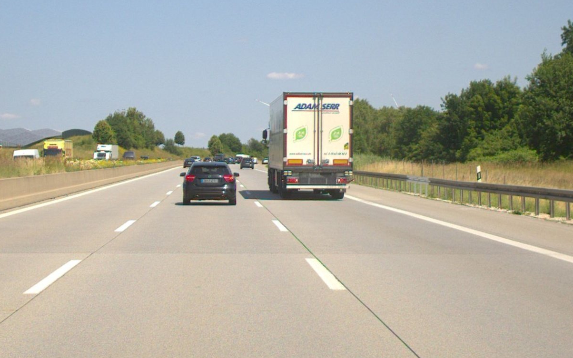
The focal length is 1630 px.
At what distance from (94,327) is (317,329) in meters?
2.03

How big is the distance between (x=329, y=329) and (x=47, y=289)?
5.18 meters

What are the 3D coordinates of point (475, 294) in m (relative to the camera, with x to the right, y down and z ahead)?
(2.17, 1.32, 18.84)

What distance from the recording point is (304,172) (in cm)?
5969

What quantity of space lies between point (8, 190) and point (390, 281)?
27680 mm

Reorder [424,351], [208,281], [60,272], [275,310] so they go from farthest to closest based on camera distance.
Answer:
[60,272] → [208,281] → [275,310] → [424,351]

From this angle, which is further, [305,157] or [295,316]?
[305,157]

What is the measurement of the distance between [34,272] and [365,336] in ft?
28.1

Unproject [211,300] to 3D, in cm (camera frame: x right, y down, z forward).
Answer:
(-81, 131, 1768)

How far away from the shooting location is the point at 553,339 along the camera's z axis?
14091 mm

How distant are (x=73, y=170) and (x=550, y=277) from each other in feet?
157

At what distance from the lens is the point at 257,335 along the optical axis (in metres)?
14.2

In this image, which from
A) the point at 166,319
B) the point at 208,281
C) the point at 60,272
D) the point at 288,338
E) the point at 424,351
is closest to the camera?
the point at 424,351

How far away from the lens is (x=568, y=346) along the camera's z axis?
13580 mm

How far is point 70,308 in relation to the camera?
16.7 metres

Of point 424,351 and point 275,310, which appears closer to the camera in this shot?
point 424,351

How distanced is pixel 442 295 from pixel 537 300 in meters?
1.27

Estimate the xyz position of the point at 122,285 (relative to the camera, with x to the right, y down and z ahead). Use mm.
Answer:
(-2001, 1285, 19854)

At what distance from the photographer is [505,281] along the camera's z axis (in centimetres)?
2056

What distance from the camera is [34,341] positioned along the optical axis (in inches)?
540

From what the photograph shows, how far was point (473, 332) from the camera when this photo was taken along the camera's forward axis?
1466 centimetres

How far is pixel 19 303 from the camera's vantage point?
17.3 metres

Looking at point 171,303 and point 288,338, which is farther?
point 171,303
